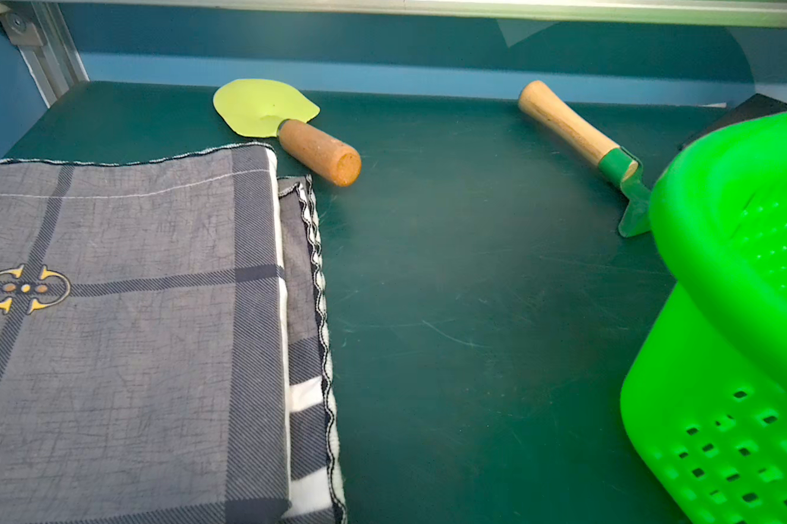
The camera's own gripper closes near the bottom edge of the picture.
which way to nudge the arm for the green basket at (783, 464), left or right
Right.
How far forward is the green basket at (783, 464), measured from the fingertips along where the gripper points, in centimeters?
1.2 cm.
